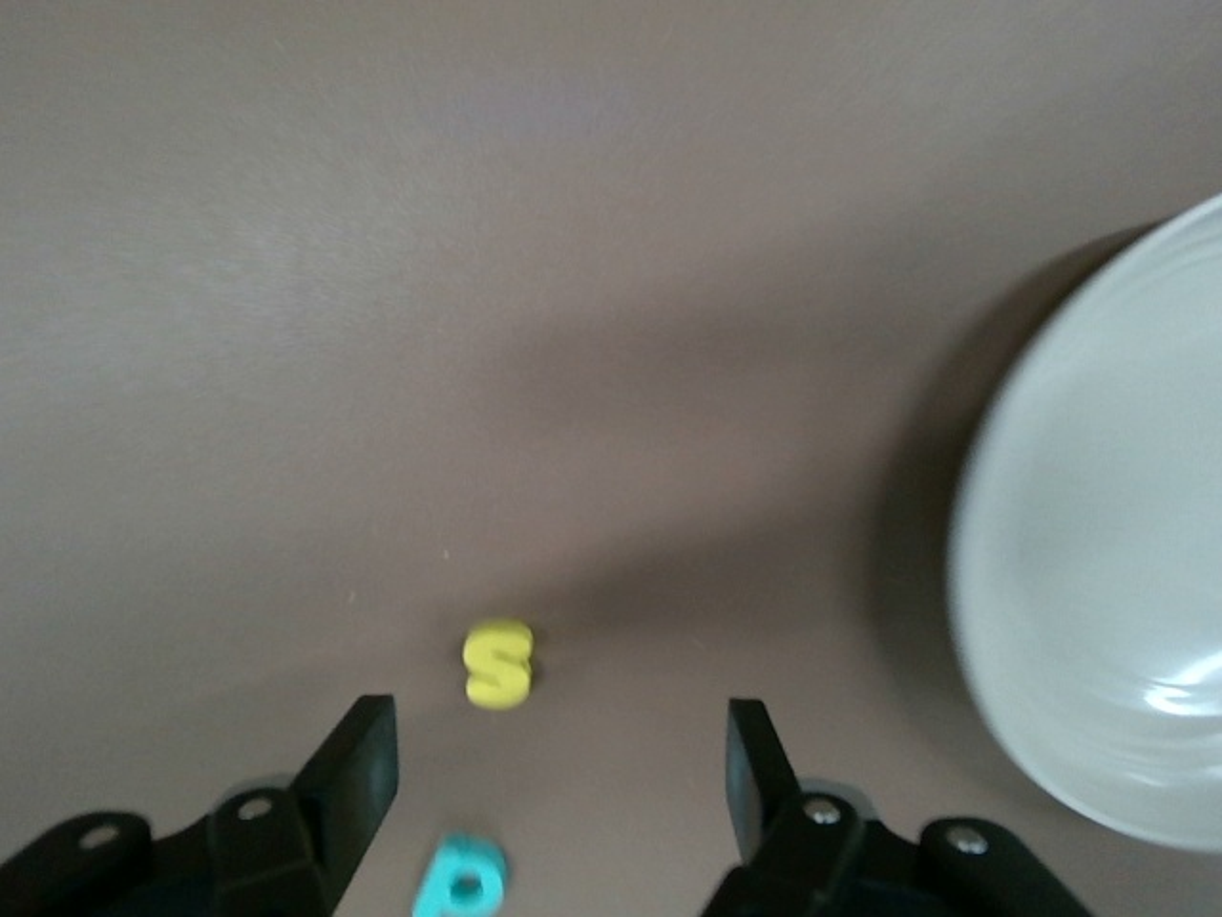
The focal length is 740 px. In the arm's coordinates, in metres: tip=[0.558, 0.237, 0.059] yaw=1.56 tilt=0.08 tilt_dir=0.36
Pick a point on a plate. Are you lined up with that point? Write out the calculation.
Plate: pixel (1083, 554)
Going straight down, the gripper lands at: (572, 619)
Error right in the picture ≈ 0.155 m
Error up in the picture ≈ 0.019 m
Picture right, in the arm's axes = (cos(yaw), sin(yaw)) = (cos(1.56), sin(1.56)) = (0.011, 1.000)
Picture up, in the arm's axes = (-sin(yaw), cos(yaw)) = (-1.000, 0.011)
Move = error right · picture right + error up · picture up = 0.155 · (0.011, 1.000) + 0.019 · (-1.000, 0.011) = (-0.017, 0.155) m
Goal = tip + move = (0.558, 0.237) + (-0.017, 0.155) = (0.541, 0.392) m
Length of the move = √((-0.017)² + 0.155²) = 0.156 m
Lined up (within 0.02 m)? 0.156 ≥ 0.02, so no
